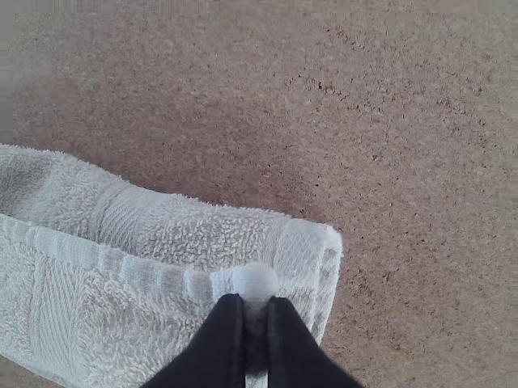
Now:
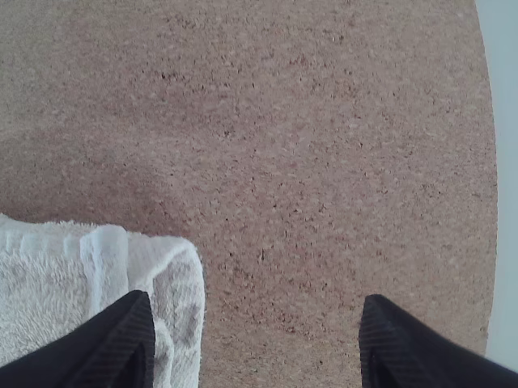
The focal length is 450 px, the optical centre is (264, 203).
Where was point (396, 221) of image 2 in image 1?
[499, 265]
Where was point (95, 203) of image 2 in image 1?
[230, 197]
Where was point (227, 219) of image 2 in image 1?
[363, 238]
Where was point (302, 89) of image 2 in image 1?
[446, 134]
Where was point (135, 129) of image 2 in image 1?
[286, 135]
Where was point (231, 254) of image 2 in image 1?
[361, 270]
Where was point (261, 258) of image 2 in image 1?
[386, 278]
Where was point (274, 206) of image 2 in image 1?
[407, 234]
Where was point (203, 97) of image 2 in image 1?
[359, 120]
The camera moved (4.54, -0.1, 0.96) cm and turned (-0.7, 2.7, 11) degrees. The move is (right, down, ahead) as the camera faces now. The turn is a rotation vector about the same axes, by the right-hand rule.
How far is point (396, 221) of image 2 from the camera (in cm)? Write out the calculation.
Same point in image 1: (499, 265)
Lens distortion: too large to triangulate
Depth ≈ 15.4 cm
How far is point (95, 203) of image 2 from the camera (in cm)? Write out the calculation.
Same point in image 1: (230, 197)
Lens distortion: too large to triangulate
Depth ≈ 16.7 cm
